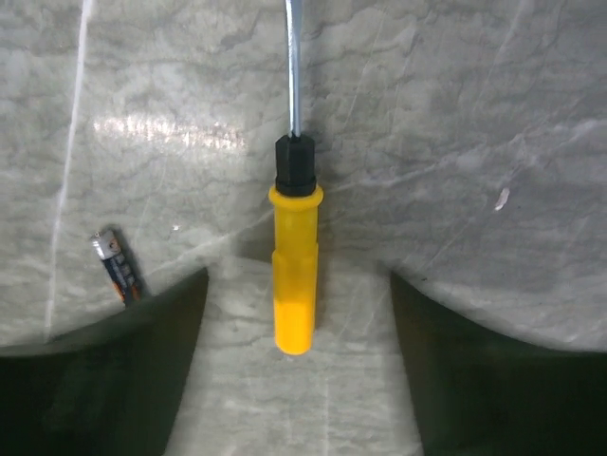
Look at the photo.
Input: What is the distance between the camera and the screwdriver? In cm, please.
Output: I'd say 12.5 centimeters.
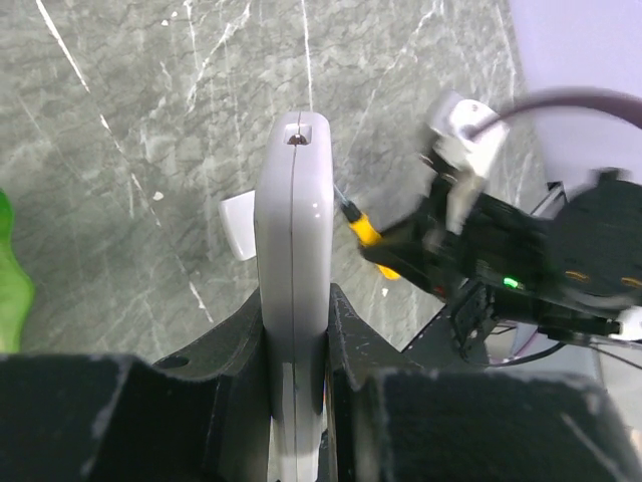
Input: What is the distance between the camera and the screwdriver? In cm, please.
Output: I'd say 36.6 centimeters.
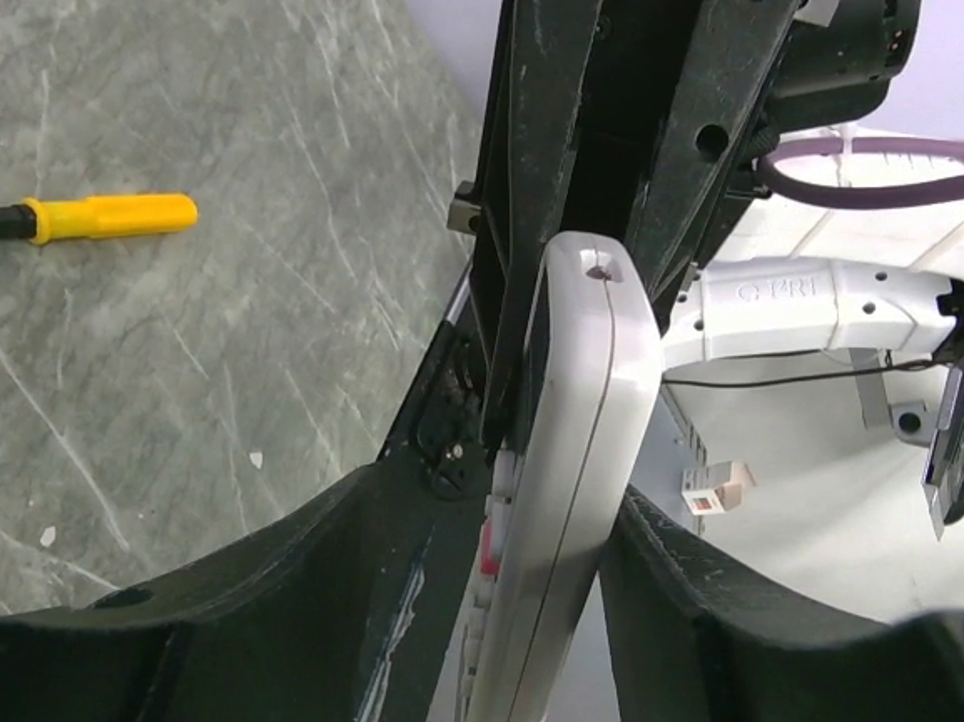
Input: What is the distance between the camera and the yellow screwdriver? In cm, please.
Output: I'd say 29.5 centimeters.
